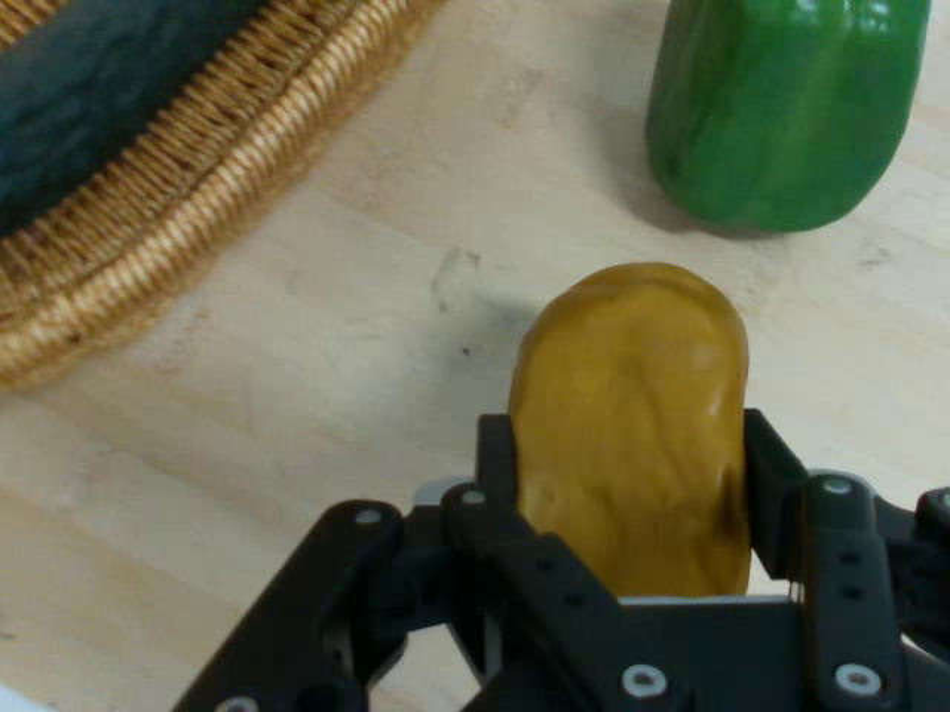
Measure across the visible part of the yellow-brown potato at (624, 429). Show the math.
Actual size ≈ 4.5 cm
Endpoints: (514, 431), (743, 428)
Size in pixels = √((743 - 514)² + (431 - 428)²) = 229 px
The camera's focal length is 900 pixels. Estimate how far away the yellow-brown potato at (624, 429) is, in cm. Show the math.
Distance = focal length × actual size / size in pixels = 900 × 4.5 / 229 = 17.7 cm
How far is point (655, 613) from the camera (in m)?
0.117
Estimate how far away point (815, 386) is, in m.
0.271
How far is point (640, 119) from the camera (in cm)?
29.2
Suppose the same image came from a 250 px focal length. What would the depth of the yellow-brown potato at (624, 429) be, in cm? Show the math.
Distance = focal length × actual size / size in pixels = 250 × 4.5 / 229 = 4.9 cm
